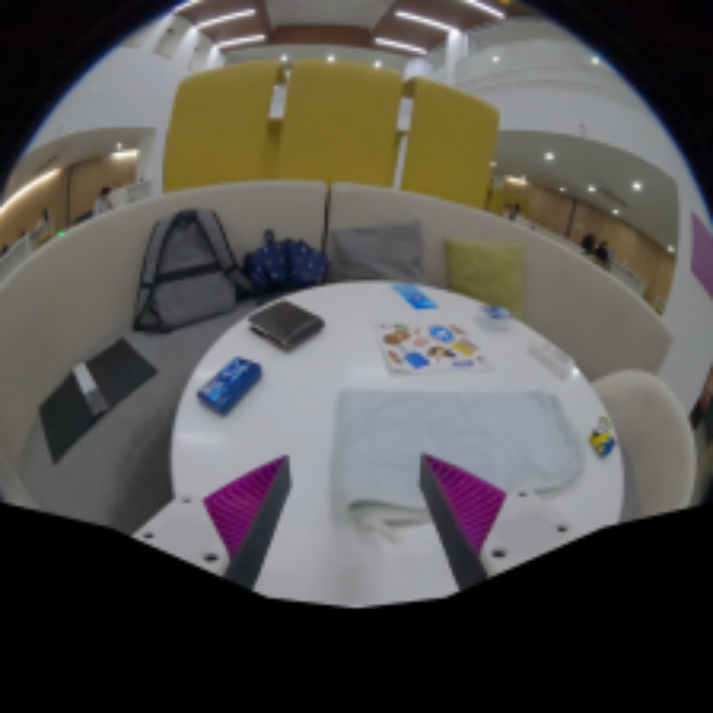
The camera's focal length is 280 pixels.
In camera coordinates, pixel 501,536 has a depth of 70 millimeters.
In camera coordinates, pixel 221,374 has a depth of 365 millimeters.
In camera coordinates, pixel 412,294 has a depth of 692 millimeters.
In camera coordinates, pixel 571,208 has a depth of 5269 millimeters.
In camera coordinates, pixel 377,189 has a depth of 1138 millimeters.
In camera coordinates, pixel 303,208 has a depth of 1121 millimeters.
